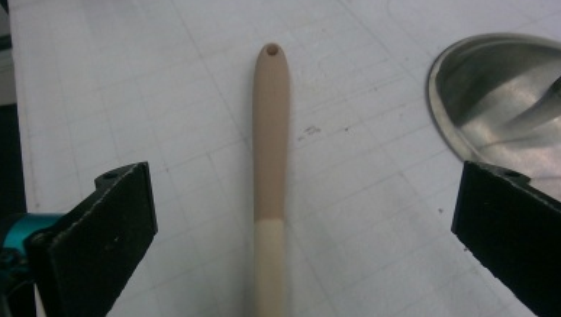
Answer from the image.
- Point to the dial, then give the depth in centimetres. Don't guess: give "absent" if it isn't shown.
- absent
